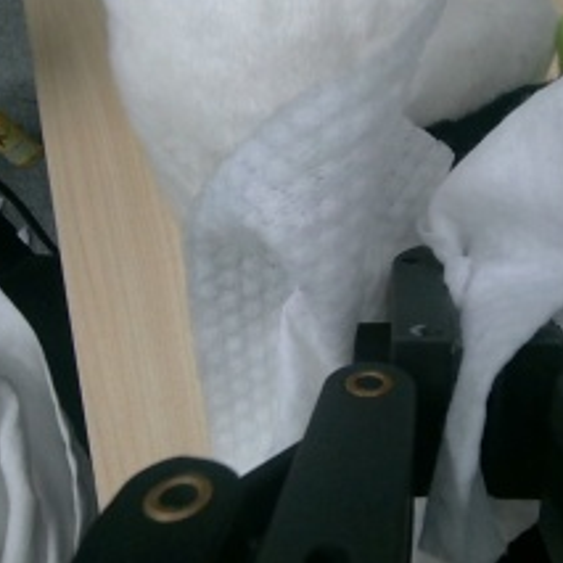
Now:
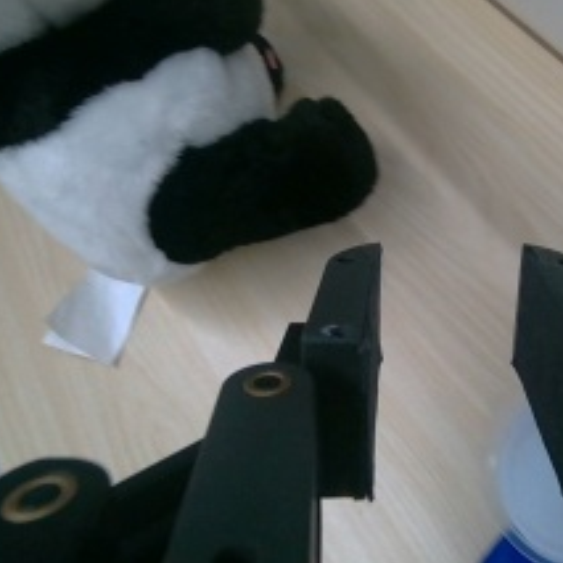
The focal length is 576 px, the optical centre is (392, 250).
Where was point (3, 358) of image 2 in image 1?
[134, 423]
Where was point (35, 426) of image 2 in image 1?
hidden
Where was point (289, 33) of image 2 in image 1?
hidden
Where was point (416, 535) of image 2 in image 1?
out of view
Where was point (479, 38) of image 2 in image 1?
out of view
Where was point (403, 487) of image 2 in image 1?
out of view
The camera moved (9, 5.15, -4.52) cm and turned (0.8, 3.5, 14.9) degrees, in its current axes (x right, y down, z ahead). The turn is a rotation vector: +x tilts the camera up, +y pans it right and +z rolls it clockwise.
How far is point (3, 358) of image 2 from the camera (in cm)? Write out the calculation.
Same point in image 1: (134, 423)
Lens distortion: small
With the camera's turn undone = (134, 423) rotated by (-0.8, -3.5, -14.9) degrees = (146, 504)
Shift in y = 504 - 358 = 146 px
Pixels from centre = 504 - 250 = 254 px
Depth = (focal length × move down - pixels from centre × move ahead) / shift = (576 × 5.15 - 254 × (-4.52)) / 146 = (2966.4 - (-1148.08)) / 146 = 4114.48 / 146 = 28.2 cm
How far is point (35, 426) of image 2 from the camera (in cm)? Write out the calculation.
Same point in image 1: hidden, so can't triangulate
Depth by eye ≈ 26.3 cm
